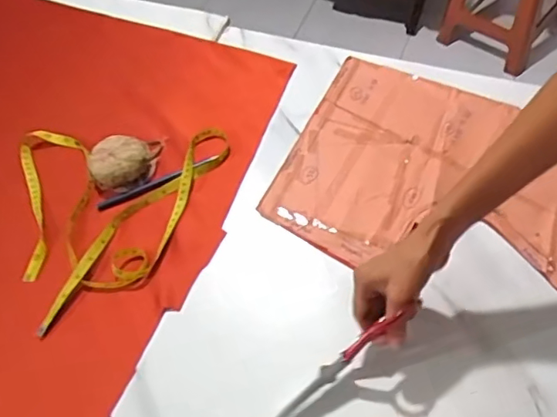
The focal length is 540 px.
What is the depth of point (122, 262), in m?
0.658
